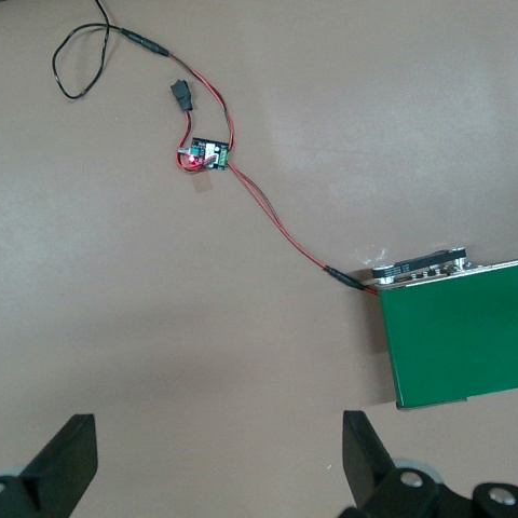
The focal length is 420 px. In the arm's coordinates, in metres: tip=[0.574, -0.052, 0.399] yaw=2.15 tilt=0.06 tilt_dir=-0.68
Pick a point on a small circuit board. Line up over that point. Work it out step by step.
Small circuit board: pixel (209, 153)
Spot straight below the gripper: (259, 277)
Offset right in the picture ≈ -0.061 m
Offset up in the picture ≈ 0.165 m
Picture right, in the arm's axes = (cos(yaw), sin(yaw)) = (cos(2.15), sin(2.15)) = (-0.547, 0.837)
Picture up, in the arm's axes = (-sin(yaw), cos(yaw)) = (-0.837, -0.547)
Move = offset right × picture right + offset up × picture up = -0.061 × (-0.547, 0.837) + 0.165 × (-0.837, -0.547) = (-0.105, -0.141) m
Goal = tip + move = (0.574, -0.052) + (-0.105, -0.141) = (0.469, -0.193) m
Distance to move = √((-0.105)² + (-0.141)²) = 0.176 m
Lined up before the move (within 0.02 m)? 0.176 ≥ 0.02, so no
